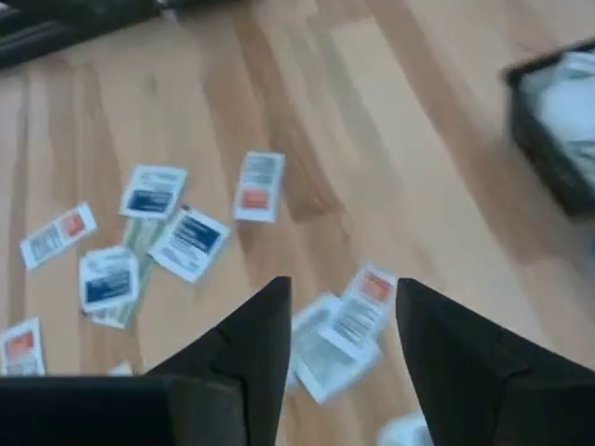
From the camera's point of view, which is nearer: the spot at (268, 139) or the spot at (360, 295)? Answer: Comparing how far the spot at (268, 139) and the spot at (360, 295) are from the camera, the nearer is the spot at (360, 295).
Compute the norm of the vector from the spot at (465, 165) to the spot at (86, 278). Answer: A straight line from the spot at (465, 165) to the spot at (86, 278) would be 30.7 cm long.
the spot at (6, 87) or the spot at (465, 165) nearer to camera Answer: When the spot at (6, 87) and the spot at (465, 165) are compared by distance to the camera, the closer is the spot at (465, 165).
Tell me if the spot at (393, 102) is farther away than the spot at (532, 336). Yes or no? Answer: Yes
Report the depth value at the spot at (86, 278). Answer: The z-distance from the camera to the spot at (86, 278) is 31.8 cm.
